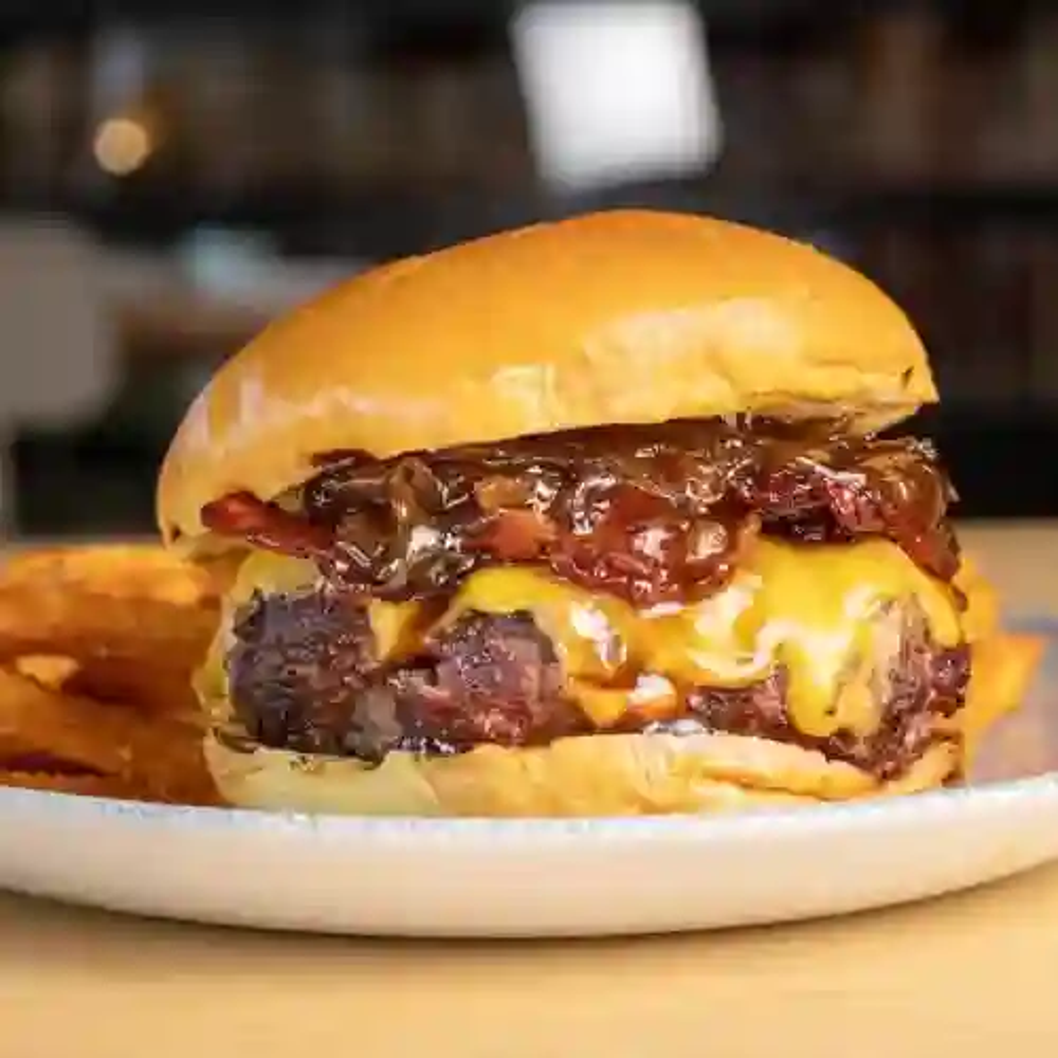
What's the overall length of the beef patty at (525, 690)?
[A] 29.8 cm
[B] 14.7 cm
[C] 10.3 cm
[D] 20.9 cm
C

Work out how long the melted cheddar cheese at (690, 642) is.
[A] 10.6 cm
[B] 39.4 cm
[C] 25.4 cm
[D] 16.4 cm
A

Can u tell how long the sesame-free bun crust at (546, 352) is
[A] 10.1 cm
[B] 4.6 cm
[C] 2.1 cm
[D] 22.3 cm
A

Can you estimate how wide the burger at (585, 536) actually is?
[A] 18.1 cm
[B] 11.3 cm
B

I want to know how far the beef patty at (525, 690) is from the camera.
[A] 48.0 cm
[B] 22.4 cm
[C] 32.8 cm
[D] 70.2 cm
A

